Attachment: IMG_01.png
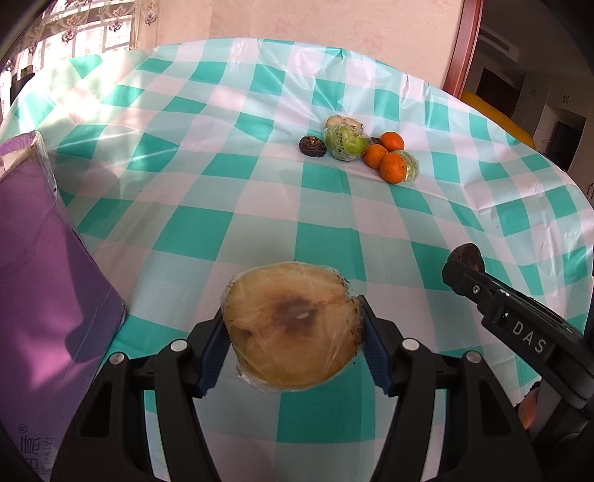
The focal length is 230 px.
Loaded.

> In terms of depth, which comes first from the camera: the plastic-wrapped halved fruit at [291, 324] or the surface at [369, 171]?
the plastic-wrapped halved fruit at [291, 324]
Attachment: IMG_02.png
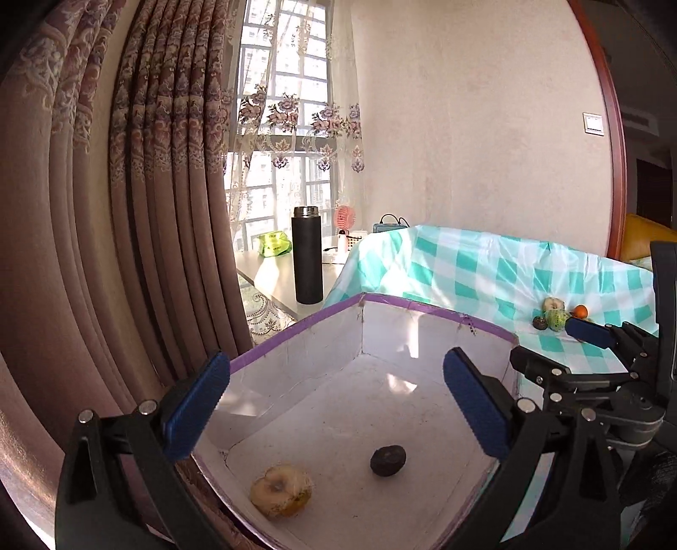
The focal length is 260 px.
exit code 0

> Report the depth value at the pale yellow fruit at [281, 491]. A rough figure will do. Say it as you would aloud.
eighteen centimetres
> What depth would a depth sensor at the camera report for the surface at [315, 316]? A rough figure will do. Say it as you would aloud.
thirty-five centimetres
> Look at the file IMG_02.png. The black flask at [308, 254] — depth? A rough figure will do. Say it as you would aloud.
fifty-seven centimetres
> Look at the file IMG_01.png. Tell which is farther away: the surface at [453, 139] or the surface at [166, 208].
the surface at [453, 139]
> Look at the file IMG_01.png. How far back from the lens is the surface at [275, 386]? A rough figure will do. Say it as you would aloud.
eight centimetres
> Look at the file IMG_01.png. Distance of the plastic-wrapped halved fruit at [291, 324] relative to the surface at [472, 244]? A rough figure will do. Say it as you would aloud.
sixteen centimetres
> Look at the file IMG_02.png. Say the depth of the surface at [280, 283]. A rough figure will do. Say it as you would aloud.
seventy-three centimetres
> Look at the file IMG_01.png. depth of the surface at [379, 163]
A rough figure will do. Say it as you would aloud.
twenty-nine centimetres
